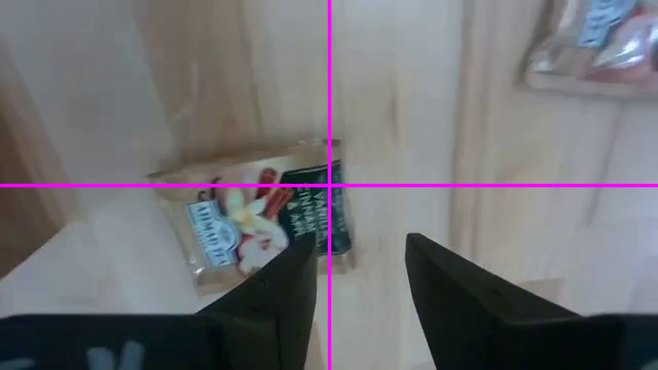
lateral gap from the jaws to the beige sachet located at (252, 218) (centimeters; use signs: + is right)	-4.2
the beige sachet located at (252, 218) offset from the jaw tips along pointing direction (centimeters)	2.9
